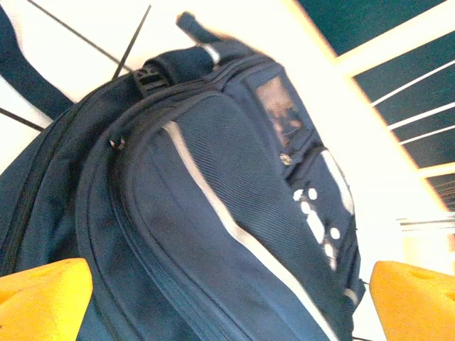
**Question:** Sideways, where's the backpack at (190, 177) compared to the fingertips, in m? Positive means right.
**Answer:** -0.026

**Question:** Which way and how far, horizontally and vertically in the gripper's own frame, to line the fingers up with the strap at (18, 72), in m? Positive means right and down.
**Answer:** (-0.163, -0.046)

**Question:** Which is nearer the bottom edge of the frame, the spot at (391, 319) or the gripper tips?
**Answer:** the spot at (391, 319)

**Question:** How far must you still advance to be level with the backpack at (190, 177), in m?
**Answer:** 0.100

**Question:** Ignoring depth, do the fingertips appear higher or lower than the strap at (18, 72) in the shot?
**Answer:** lower

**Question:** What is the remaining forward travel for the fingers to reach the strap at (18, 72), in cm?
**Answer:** 15.7

